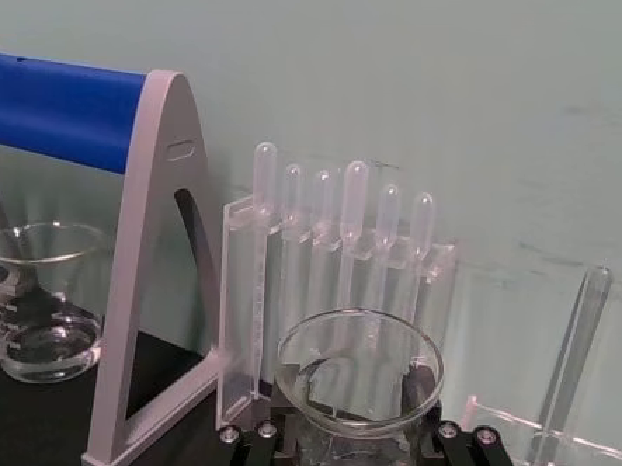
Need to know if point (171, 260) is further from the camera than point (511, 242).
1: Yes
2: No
1
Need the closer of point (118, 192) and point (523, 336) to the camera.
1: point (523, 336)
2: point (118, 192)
1
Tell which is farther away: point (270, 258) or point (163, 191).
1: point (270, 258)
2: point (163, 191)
1
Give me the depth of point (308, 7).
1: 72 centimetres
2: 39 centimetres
2
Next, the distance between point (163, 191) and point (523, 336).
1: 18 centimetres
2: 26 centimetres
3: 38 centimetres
2
